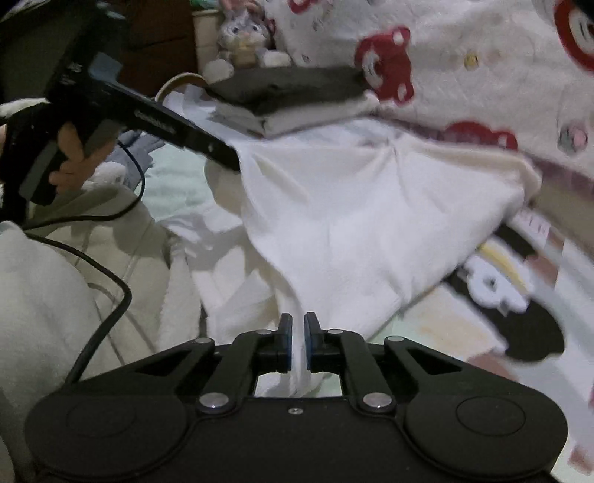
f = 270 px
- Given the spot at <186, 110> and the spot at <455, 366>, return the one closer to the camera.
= spot at <455, 366>
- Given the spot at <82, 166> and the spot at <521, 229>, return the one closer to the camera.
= spot at <82, 166>
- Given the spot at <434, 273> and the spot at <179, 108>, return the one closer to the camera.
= spot at <434, 273>
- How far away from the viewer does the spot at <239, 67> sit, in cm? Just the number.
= 77.9
